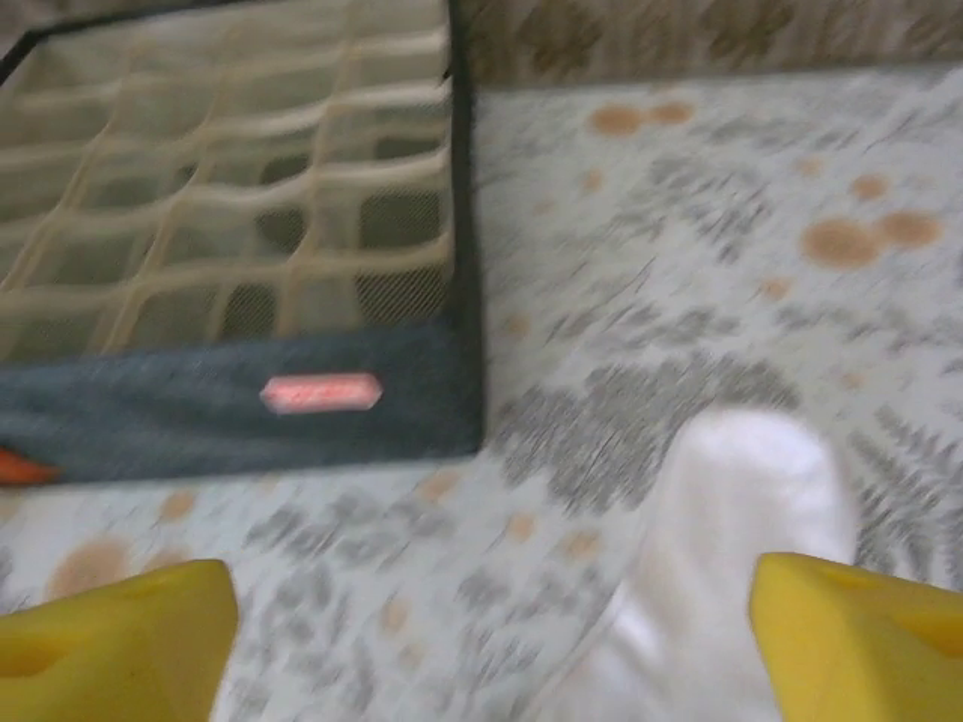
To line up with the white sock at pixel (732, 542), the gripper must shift right.
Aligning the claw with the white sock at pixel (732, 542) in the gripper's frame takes 4 inches right and 4 inches down.
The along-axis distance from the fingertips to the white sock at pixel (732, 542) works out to 5 inches.
